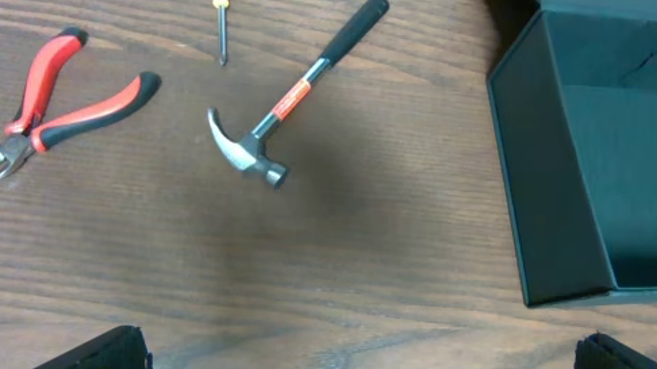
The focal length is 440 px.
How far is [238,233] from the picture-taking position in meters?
0.277

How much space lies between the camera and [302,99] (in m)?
0.317

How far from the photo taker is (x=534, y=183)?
274 millimetres

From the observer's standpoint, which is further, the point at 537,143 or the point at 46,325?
the point at 537,143

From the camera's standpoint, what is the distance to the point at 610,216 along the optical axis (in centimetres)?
30.9

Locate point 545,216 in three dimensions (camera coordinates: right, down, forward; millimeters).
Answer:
(134, 20, 261)

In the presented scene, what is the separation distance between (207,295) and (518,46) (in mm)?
261

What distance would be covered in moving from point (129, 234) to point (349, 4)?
0.236 m

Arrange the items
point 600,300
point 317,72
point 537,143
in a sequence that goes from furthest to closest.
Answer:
1. point 317,72
2. point 537,143
3. point 600,300

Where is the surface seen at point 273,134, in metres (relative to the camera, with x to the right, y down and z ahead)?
(-0.037, -0.034, 0.305)

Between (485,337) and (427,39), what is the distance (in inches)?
9.06

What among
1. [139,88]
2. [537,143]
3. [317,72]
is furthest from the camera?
[317,72]

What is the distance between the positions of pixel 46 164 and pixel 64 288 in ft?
0.257

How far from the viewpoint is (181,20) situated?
0.330 metres

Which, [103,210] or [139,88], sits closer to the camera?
[103,210]

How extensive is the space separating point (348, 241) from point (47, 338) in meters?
0.175

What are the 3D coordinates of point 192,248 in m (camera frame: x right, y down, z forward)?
(-0.081, 0.039, 0.271)

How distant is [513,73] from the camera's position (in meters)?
0.303

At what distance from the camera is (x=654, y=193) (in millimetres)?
321

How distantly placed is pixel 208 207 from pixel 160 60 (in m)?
0.114

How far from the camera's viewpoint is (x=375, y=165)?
305mm

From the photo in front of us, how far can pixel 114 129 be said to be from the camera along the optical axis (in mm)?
293

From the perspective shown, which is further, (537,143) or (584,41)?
(584,41)
